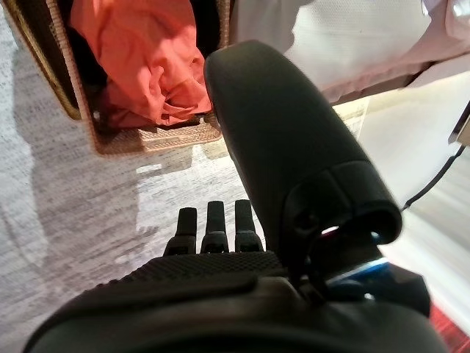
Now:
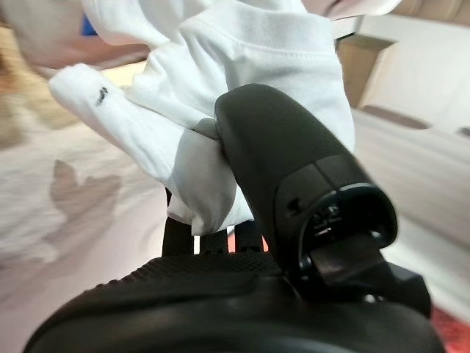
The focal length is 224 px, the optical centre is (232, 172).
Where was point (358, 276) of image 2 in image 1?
on the gripper
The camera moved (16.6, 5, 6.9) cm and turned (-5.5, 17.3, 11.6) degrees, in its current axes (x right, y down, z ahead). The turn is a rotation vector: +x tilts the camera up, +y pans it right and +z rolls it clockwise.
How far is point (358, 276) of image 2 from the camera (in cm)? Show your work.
In image 1: it moves with the camera, so can't triangulate
Depth by eye ≈ 4.8 cm
